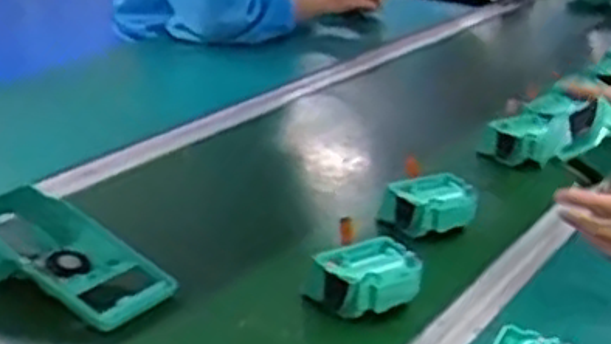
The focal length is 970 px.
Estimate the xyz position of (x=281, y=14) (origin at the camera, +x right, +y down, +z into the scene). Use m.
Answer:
(-0.036, -0.249, 1.569)

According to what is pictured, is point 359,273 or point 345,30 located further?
point 345,30

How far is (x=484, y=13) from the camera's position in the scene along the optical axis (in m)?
2.053

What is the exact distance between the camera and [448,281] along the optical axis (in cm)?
93.2

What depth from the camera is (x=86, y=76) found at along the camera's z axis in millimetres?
1600

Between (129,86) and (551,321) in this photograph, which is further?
(129,86)

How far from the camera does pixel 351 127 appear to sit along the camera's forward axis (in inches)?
57.96

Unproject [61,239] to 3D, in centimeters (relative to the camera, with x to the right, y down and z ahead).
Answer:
(-20.4, 5.7, 85.0)

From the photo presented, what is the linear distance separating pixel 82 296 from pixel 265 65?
0.935 m

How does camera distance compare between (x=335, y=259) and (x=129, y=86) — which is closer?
(x=335, y=259)

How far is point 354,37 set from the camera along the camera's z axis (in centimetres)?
170.5

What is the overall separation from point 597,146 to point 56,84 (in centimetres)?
99.9

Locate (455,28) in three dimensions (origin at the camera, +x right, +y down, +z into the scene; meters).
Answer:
(0.307, -0.295, 1.991)

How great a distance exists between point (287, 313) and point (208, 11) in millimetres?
845

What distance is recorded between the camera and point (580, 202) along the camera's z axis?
0.727 meters

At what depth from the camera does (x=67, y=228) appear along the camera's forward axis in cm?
84.6

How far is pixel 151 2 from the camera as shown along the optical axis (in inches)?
66.05

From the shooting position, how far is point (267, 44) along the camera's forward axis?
1621mm

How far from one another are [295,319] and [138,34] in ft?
3.440

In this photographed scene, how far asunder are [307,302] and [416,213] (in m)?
0.156

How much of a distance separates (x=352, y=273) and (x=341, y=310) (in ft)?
0.102
